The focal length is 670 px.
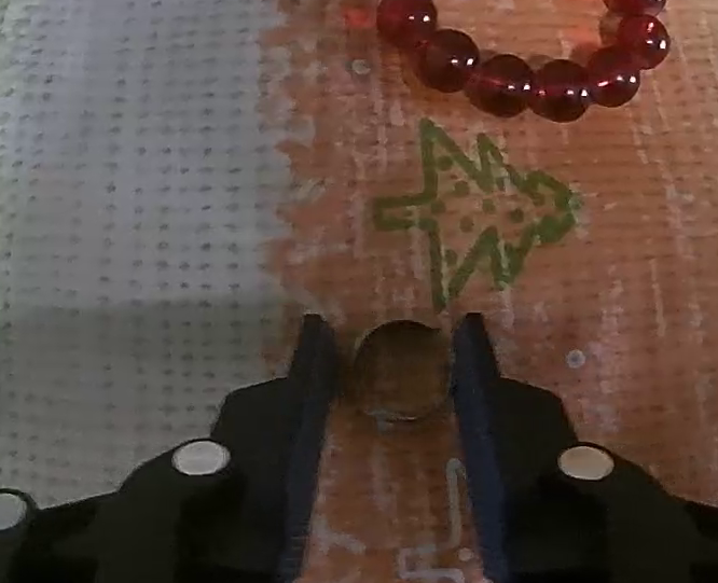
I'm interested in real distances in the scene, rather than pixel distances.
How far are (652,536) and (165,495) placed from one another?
2.25 inches

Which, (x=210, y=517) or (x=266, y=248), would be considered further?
(x=266, y=248)

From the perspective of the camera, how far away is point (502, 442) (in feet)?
0.287

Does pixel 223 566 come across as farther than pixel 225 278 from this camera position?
No

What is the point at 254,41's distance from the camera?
132 millimetres

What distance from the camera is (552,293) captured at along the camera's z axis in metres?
0.128

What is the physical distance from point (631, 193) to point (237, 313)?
0.084 meters

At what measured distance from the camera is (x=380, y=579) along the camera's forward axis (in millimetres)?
118

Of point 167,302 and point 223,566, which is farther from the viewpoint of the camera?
point 167,302

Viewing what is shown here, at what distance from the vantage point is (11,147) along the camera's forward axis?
0.416 ft

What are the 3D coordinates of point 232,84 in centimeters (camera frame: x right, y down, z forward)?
(-2.7, -4.2, 13.1)

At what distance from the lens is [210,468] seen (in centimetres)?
8.1

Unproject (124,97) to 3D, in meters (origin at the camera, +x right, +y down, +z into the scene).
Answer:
(-0.050, -0.039, 0.129)

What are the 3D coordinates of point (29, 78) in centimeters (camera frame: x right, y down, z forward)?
(-7.4, -4.4, 12.9)

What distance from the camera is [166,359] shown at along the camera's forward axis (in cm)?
12.2

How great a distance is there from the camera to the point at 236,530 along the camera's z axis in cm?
7.5

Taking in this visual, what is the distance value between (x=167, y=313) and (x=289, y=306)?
2.4 centimetres

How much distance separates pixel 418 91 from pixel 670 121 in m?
0.058

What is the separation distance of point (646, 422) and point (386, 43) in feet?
0.318

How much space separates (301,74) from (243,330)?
0.176 feet

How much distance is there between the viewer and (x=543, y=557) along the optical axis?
7.0cm
